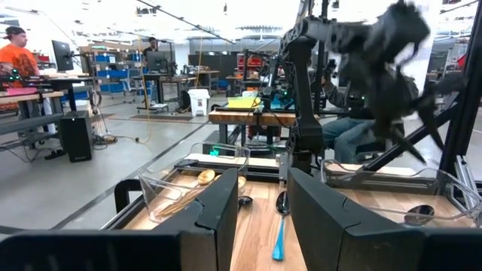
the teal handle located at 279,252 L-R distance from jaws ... 5 centimeters to the right
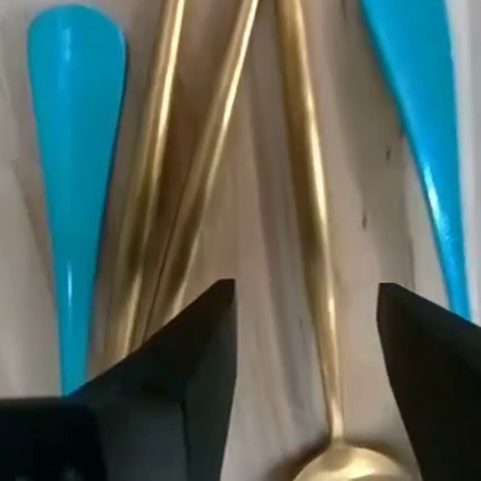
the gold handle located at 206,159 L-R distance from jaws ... 3 centimeters to the left
